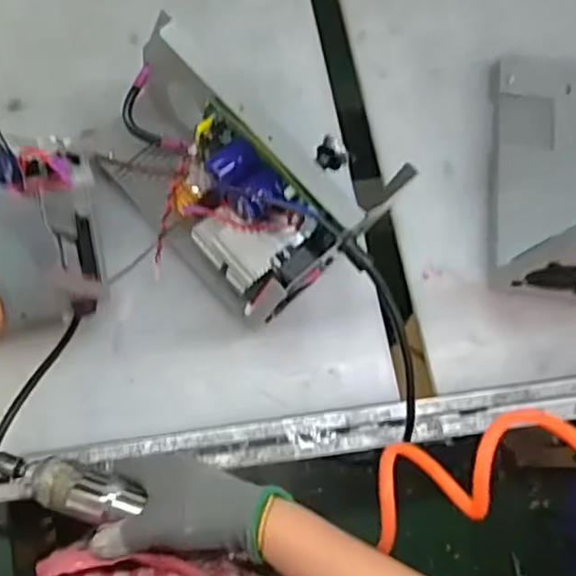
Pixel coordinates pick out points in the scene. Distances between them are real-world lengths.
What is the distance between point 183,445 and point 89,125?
1.210 ft

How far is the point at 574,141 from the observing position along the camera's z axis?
0.811 meters

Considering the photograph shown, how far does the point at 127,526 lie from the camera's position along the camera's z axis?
44.1 cm

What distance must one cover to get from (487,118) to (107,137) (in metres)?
0.419

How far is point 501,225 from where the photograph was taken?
75.0cm

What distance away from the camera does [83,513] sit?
47.0 cm

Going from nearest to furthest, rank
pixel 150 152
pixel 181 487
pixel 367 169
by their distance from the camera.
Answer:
pixel 181 487 < pixel 150 152 < pixel 367 169

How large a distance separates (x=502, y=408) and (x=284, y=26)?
485 mm

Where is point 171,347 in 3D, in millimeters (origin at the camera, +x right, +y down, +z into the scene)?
(-125, 63, 661)

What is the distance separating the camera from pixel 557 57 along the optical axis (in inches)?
32.44

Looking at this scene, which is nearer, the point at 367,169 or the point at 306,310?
the point at 306,310

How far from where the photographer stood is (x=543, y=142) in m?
0.798

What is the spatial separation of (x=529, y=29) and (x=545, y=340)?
1.179 ft

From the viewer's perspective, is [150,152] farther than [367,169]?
No

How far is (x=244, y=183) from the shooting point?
577mm

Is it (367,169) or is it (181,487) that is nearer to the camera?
(181,487)

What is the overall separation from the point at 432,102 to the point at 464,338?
0.267 metres

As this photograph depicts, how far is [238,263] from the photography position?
1.988 ft

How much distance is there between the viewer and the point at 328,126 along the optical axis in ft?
2.490

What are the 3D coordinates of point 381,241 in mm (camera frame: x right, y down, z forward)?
(94, -49, 755)

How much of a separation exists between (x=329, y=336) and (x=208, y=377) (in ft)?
0.443

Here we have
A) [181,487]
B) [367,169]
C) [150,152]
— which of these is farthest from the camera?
[367,169]

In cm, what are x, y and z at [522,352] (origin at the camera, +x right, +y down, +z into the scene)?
(23.7, 7.2, 75.1)
